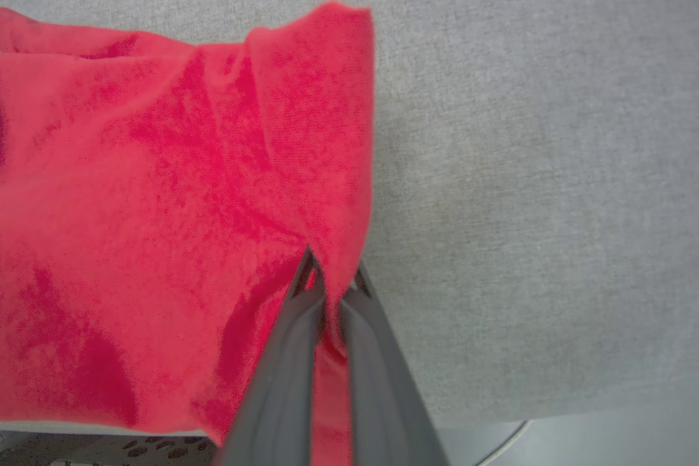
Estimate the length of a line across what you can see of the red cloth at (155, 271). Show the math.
Actual size ≈ 18.0 cm
Endpoints: (155, 35), (155, 431)
Size in pixels = 431 − 35 = 396 px
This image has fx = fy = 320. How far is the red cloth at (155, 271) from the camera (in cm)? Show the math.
Distance = focal length × actual size ÷ size in pixels = 320 × 18.0 ÷ 396 = 14.5 cm
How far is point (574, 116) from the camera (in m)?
0.136
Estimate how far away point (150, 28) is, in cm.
16.3
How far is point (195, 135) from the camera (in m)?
0.130
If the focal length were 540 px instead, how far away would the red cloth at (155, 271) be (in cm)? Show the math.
Distance = focal length × actual size ÷ size in pixels = 540 × 18.0 ÷ 396 = 24.5 cm
